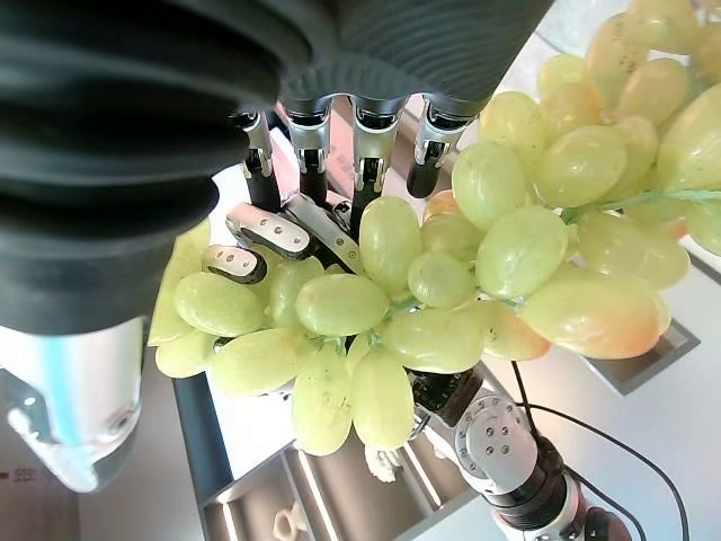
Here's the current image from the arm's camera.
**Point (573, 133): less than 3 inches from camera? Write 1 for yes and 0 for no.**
0

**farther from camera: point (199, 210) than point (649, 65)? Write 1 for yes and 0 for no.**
0

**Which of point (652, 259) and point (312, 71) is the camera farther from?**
I think point (652, 259).

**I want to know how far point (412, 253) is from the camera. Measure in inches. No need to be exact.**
Around 5 inches.

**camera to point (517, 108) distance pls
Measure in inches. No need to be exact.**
I'd say 5 inches.

